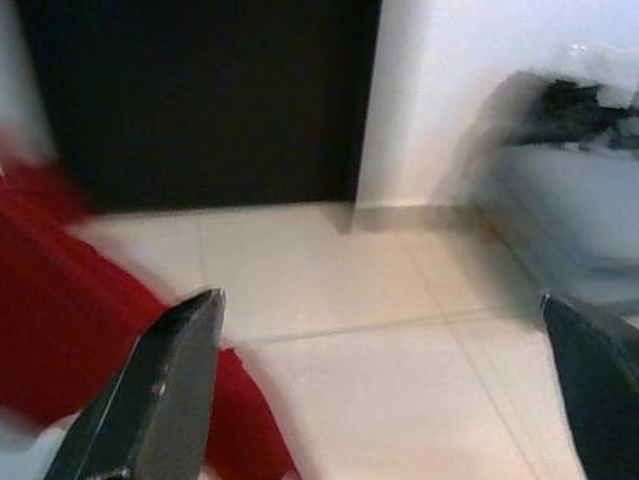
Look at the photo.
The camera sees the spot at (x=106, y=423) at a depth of 75mm.
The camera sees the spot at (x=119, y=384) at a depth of 82mm.
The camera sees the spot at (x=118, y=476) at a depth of 68mm.
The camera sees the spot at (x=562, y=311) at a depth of 100mm.
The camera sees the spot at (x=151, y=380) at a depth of 80mm.
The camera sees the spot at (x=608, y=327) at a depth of 88mm.
